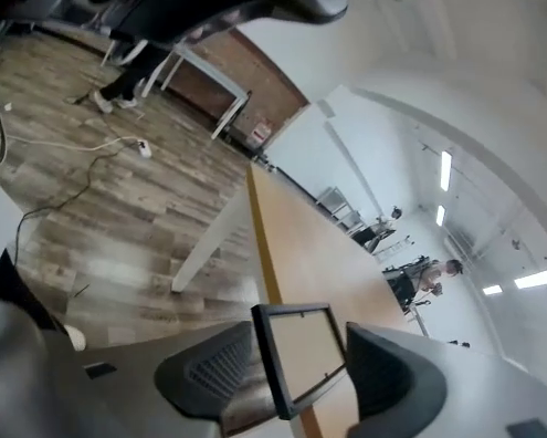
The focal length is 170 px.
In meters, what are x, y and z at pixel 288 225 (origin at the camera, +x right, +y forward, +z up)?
(0.036, 0.386, -0.014)

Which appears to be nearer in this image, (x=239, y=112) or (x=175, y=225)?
(x=175, y=225)

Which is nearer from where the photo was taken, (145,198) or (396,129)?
(145,198)

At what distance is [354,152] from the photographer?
12.070 ft

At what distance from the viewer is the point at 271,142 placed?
3.382 metres

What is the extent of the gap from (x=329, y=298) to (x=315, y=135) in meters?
3.727

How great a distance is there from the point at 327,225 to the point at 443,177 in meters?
4.108

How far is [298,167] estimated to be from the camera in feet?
13.006

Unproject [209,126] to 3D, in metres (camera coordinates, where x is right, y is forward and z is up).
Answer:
(-1.166, 2.813, 1.662)

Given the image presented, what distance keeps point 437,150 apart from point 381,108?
5.241ft

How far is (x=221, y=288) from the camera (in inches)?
39.73

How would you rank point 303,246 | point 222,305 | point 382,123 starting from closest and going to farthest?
point 303,246 < point 222,305 < point 382,123

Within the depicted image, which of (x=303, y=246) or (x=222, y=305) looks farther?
(x=222, y=305)

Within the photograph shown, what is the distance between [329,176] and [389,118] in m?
2.030

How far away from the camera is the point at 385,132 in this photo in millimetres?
3281

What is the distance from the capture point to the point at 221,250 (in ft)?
4.113

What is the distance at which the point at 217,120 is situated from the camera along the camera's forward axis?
293.7 centimetres

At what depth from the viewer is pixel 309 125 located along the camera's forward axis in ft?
10.457

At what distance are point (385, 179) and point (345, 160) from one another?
1.634 metres

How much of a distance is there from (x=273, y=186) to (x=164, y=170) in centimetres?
133.9

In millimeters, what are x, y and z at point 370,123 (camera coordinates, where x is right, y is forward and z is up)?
(2080, 3136, 2198)

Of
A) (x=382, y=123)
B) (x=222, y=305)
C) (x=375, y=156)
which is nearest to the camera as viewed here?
(x=222, y=305)

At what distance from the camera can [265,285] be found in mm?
241
